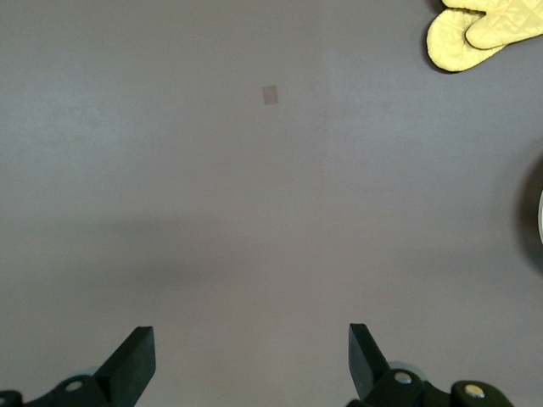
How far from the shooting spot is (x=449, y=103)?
55.6 cm

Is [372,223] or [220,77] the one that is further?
[372,223]

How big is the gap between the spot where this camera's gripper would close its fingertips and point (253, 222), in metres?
0.42

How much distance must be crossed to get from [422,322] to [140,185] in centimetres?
57.5

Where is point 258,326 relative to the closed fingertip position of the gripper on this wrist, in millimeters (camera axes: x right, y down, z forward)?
(-19, 160, 448)

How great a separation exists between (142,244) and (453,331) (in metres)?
0.60

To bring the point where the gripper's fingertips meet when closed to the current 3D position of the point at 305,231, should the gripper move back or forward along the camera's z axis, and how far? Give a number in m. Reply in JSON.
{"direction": "forward", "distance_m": 0.422}

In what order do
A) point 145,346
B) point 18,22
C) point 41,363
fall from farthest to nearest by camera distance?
point 41,363 → point 18,22 → point 145,346

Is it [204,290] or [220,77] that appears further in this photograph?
[204,290]

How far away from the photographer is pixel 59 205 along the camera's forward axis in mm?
575

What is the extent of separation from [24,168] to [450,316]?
813 mm

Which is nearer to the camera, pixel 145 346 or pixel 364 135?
pixel 145 346

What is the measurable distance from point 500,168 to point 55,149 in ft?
2.54

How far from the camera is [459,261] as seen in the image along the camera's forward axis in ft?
1.96

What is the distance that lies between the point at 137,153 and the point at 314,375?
0.53 metres

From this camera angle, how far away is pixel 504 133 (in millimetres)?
564

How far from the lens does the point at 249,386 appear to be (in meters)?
0.63

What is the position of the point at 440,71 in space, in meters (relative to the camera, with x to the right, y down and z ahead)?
(0.280, -0.228, 0.548)

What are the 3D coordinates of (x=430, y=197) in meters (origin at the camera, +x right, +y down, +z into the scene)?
(0.277, -0.018, 0.579)

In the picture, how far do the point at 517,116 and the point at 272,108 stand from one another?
42.1cm

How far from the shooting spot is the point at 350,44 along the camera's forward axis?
1.775 ft

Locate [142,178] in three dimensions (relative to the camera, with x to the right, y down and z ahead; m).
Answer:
(-0.229, -0.050, 0.570)

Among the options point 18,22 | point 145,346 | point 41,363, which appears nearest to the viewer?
point 145,346

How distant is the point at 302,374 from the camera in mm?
629

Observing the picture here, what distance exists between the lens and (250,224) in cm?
58.3

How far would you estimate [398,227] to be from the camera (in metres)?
0.59

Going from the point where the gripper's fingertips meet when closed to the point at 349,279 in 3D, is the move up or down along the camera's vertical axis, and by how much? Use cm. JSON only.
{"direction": "down", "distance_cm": 7.0}
